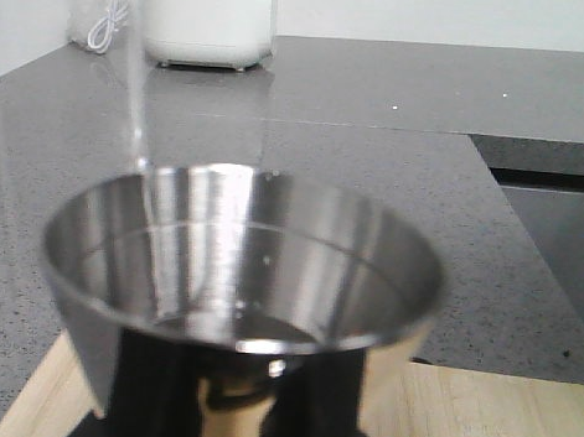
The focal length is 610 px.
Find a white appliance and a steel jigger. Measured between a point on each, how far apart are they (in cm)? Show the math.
White appliance: pixel (210, 10), depth ≈ 89.9 cm
Steel jigger: pixel (241, 270), depth ≈ 9.3 cm
Offset in the image plane ≈ 33.2 cm
Depth offset = 89.9 - 9.3 = 80.6 cm
Distance = √(offset in the image plane² + depth offset²) = √(33.2² + 80.6²) = 87.2 cm
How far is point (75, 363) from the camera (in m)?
0.303
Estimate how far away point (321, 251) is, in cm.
8.9
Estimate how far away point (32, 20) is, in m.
0.949
